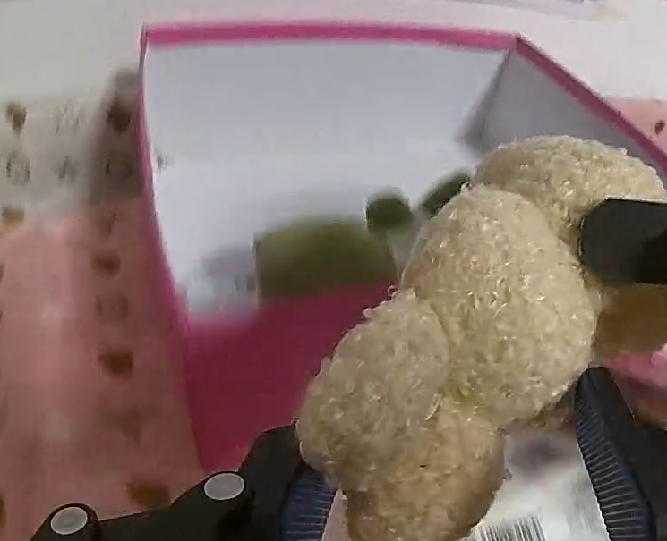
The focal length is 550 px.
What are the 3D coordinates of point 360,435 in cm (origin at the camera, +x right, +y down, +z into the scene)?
(0.3, 2.6, 8.4)

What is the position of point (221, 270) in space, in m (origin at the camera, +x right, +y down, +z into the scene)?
(-0.066, 0.001, 0.319)

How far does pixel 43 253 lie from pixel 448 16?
1.161 ft

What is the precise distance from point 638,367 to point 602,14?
375mm

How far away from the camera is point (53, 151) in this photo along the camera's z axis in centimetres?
35.3

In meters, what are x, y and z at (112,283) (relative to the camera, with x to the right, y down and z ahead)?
(-0.132, 0.009, 0.309)

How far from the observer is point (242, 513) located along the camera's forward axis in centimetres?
7.9

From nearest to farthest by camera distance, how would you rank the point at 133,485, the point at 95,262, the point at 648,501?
the point at 648,501, the point at 133,485, the point at 95,262

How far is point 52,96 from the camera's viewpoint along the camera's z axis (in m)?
0.344

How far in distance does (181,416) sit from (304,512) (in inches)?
7.22

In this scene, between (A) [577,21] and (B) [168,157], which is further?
(A) [577,21]

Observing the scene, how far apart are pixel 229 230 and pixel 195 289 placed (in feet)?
0.183

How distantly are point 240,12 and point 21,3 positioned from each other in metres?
0.164

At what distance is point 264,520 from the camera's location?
0.252 feet

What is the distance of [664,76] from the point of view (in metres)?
0.519

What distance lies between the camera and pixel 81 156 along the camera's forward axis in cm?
36.5

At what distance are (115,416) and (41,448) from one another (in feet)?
0.138

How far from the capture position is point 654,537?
0.195 feet

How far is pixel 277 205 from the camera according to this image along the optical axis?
37.2cm

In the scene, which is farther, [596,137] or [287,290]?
[596,137]

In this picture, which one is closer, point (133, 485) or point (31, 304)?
point (133, 485)

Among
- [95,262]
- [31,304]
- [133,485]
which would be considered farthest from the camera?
[95,262]

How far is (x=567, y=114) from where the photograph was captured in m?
0.366
